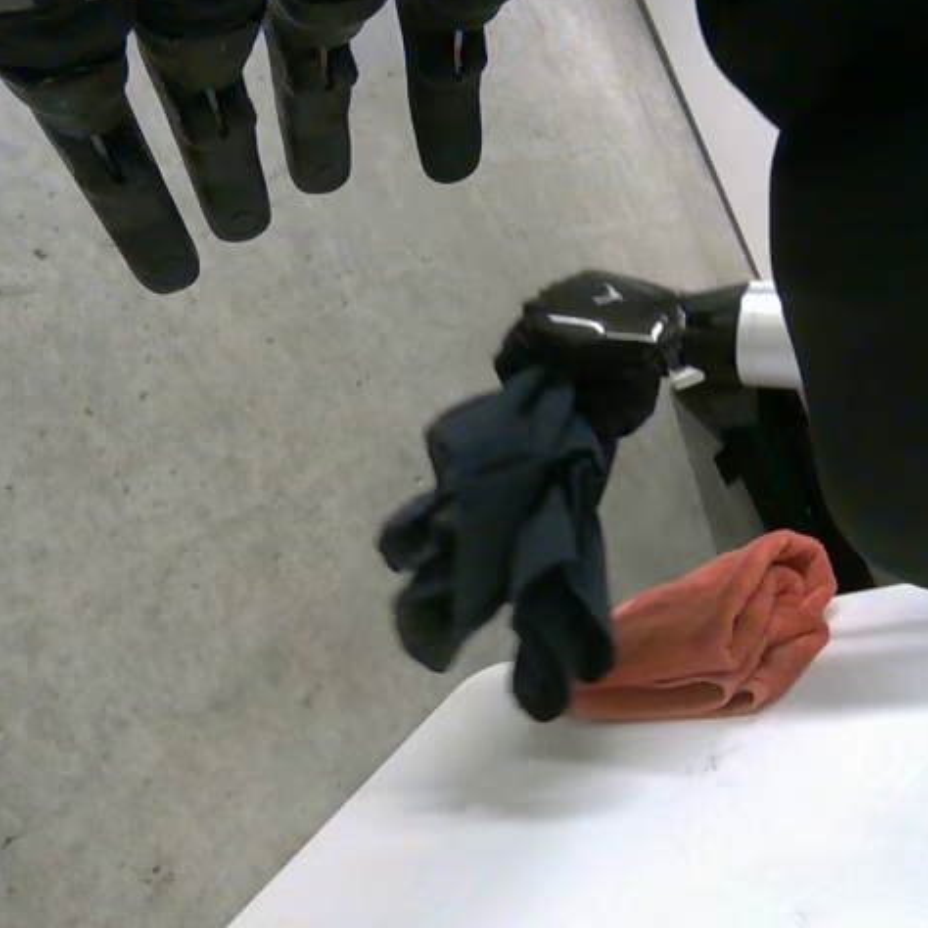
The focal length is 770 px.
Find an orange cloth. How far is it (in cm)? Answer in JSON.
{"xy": [711, 637], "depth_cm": 58.0}
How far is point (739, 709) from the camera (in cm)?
58.3
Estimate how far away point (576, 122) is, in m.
1.790
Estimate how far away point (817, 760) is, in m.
0.497
